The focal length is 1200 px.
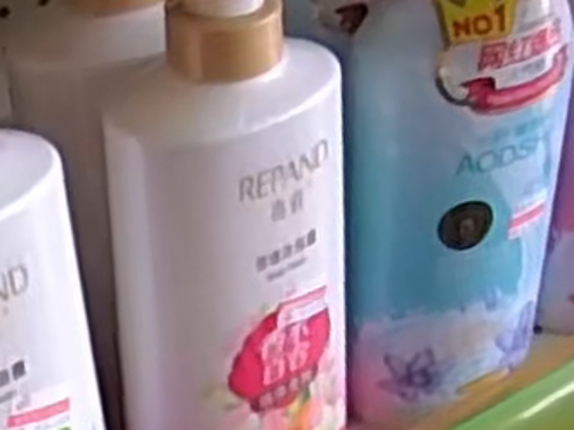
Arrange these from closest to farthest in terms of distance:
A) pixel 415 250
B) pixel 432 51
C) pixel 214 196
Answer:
pixel 214 196 < pixel 432 51 < pixel 415 250

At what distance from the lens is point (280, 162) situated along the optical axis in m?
0.369

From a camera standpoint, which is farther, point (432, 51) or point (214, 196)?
point (432, 51)

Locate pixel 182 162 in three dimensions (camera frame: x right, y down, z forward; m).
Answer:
(-0.031, -0.016, 0.361)

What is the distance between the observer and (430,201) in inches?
17.04

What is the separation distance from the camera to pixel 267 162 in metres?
0.366

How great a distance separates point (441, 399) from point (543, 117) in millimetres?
127

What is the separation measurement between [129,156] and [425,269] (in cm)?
13.5

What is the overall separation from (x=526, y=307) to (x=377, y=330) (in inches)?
2.62

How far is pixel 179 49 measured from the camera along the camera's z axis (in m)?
0.361

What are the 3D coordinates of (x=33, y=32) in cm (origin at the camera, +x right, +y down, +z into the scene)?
(-8.3, -6.0, 39.7)

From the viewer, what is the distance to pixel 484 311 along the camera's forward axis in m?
0.471

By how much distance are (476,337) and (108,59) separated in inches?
7.21

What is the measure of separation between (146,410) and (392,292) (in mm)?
106

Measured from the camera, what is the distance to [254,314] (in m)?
0.392

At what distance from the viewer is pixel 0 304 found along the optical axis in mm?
331

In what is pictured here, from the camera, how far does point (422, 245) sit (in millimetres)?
444

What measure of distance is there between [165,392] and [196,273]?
5.4cm

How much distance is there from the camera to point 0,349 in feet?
1.107

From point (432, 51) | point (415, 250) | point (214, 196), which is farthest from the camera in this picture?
point (415, 250)

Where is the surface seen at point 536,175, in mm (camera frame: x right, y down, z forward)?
(93, -15, 448)

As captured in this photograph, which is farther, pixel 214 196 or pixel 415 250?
pixel 415 250
